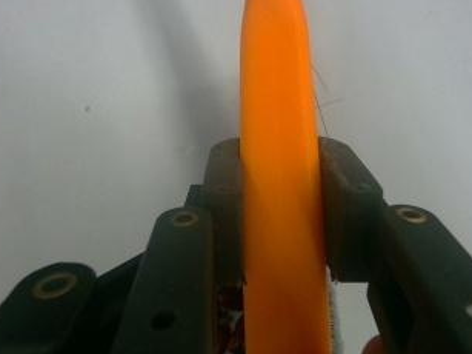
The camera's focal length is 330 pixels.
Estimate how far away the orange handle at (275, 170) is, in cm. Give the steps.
True span ≈ 2.0 cm
Edge pixels: (245, 171), (319, 169)
Span in the image = √((319 - 245)² + (171 - 169)²) = 74 px
Depth = focal length · true span / span in the image = 330 · 2.0 / 74 = 8.9 cm
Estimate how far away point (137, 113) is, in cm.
15.0
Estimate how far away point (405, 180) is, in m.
0.169
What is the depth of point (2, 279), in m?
0.119
